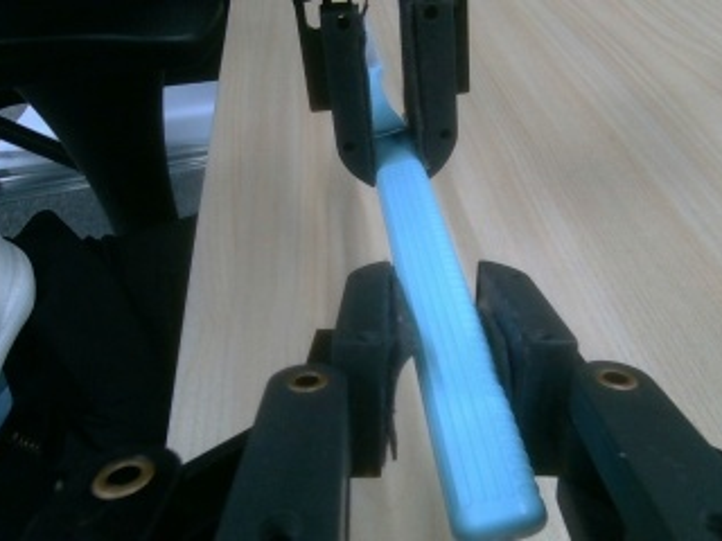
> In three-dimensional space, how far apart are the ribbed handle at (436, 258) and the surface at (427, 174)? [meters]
0.046 metres.
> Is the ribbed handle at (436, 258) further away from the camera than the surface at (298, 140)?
No.
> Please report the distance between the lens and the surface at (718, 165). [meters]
0.196 metres.
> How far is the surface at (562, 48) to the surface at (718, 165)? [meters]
0.116 metres.
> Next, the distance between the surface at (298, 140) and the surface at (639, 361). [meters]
0.173 metres.
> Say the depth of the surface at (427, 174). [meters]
0.125 metres.
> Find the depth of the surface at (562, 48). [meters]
0.270 metres.
